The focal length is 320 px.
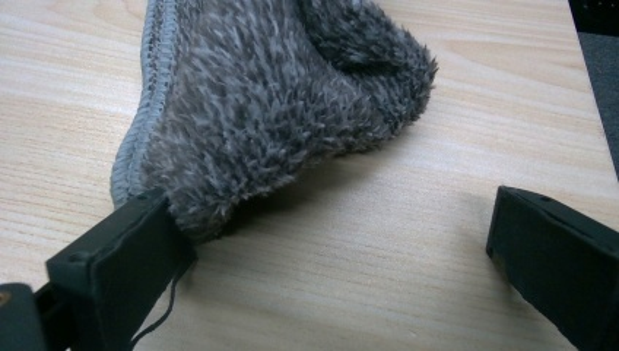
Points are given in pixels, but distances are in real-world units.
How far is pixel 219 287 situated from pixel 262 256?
0.015 meters

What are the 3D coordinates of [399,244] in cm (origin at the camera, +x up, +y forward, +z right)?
(-2.2, 10.1, 2.9)

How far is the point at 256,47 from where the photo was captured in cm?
6.6

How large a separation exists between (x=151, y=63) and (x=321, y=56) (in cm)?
6.2

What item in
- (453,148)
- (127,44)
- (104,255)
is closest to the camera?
(104,255)

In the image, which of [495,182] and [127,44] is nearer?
[495,182]

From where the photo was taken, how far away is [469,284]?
0.313 feet

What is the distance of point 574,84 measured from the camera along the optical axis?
131mm

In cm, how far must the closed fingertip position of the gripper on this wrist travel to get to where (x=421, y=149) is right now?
3.6

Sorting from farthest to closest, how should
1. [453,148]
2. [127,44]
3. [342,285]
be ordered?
[127,44] > [453,148] > [342,285]

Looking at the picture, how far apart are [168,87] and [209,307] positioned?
69 mm

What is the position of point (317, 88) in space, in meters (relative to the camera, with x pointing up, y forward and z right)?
(0.020, 0.073, 0.002)

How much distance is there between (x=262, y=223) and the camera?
104 millimetres

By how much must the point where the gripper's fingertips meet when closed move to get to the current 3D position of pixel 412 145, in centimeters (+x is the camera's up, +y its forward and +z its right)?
(1.7, 0.5, 2.9)

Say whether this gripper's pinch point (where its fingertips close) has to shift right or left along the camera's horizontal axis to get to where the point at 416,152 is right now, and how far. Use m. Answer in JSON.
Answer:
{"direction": "right", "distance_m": 0.031}

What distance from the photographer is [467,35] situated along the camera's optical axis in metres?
0.143

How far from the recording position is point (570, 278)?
0.063 meters

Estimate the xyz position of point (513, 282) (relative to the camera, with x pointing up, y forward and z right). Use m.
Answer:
(-0.027, 0.080, 0.052)

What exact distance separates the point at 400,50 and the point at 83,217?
0.110m

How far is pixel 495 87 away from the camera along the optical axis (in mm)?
130

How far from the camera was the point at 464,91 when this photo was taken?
5.06 inches

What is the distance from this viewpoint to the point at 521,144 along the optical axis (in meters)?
0.118

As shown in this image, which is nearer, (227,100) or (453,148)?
(227,100)

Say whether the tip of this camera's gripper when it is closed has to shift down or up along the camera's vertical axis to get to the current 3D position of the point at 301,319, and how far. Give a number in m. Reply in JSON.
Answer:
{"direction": "down", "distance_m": 0.035}

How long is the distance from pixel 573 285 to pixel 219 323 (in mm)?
85

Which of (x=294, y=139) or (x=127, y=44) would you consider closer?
(x=294, y=139)
